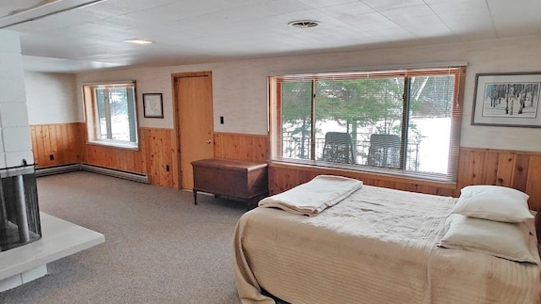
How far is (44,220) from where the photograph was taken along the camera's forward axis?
3391 millimetres

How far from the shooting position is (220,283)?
2.79 metres

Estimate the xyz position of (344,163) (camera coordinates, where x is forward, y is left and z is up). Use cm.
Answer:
(424, -92, -14)

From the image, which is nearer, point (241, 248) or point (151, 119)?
point (241, 248)

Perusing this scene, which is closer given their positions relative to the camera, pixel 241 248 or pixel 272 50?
pixel 241 248

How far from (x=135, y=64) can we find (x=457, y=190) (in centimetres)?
482

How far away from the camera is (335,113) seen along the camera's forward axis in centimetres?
422

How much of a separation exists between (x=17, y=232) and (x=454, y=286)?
3.30m

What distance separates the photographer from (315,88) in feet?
14.2

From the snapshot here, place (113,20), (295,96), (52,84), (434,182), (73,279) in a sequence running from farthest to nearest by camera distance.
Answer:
(52,84) → (295,96) → (434,182) → (73,279) → (113,20)

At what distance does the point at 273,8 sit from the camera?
6.88 ft

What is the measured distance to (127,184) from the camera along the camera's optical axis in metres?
6.20

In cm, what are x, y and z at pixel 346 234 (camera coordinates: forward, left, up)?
(221, -50, -54)

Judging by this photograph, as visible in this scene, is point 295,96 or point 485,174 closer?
point 485,174

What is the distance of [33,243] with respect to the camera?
2.92 metres

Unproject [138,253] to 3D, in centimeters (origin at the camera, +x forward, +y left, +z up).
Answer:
(338, 128, -99)

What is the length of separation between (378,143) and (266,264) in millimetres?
2159

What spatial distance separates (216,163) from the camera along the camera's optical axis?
479 cm

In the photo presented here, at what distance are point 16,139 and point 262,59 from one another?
2.85 m

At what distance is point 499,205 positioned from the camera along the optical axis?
2.16m

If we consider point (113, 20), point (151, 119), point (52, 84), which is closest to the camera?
point (113, 20)

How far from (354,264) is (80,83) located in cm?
720

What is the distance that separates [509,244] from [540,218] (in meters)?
1.69
